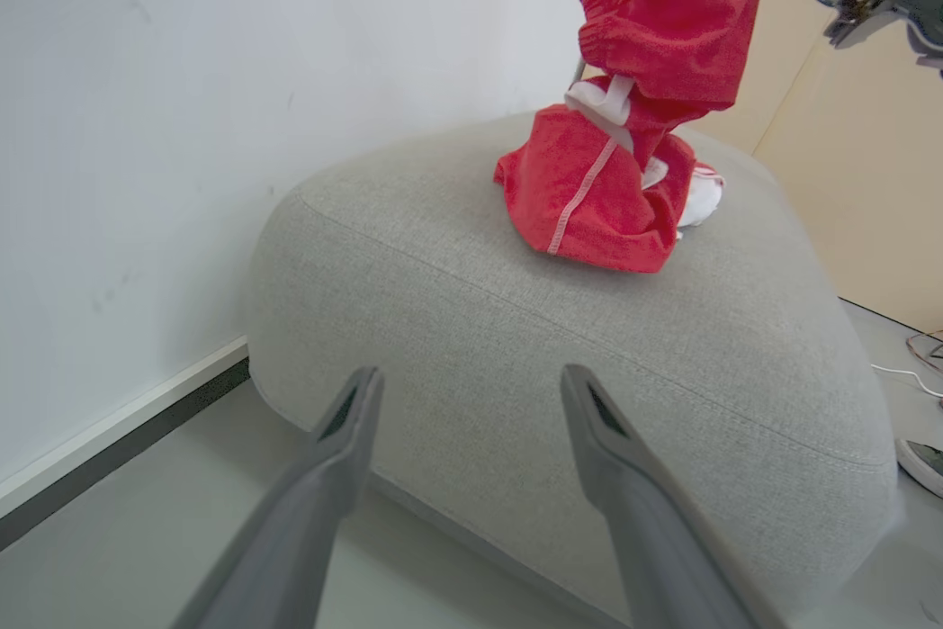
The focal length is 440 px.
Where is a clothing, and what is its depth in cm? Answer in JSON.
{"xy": [594, 178], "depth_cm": 30.2}
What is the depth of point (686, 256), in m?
0.36
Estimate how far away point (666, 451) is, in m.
0.29
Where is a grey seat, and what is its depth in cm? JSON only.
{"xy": [402, 284], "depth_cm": 33.2}
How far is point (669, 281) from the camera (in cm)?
33.6
